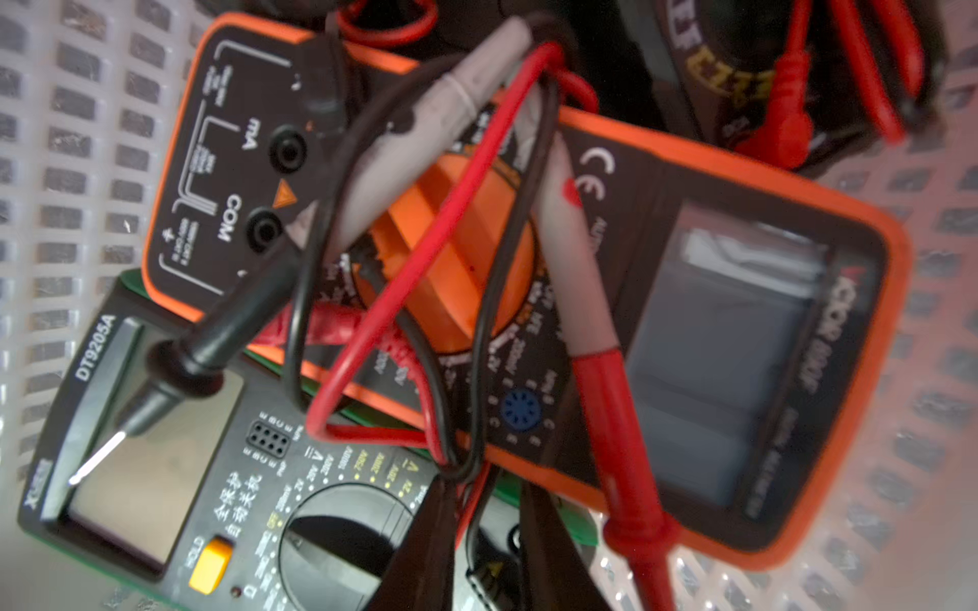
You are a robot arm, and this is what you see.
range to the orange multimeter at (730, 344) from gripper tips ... 7 cm.
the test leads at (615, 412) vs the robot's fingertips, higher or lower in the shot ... Higher.
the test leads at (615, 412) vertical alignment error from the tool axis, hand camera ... Up 4 cm.
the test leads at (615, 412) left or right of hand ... Right.
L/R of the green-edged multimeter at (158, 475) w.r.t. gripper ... Left.
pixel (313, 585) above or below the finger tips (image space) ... Below.
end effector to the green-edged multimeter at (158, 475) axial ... 1 cm.
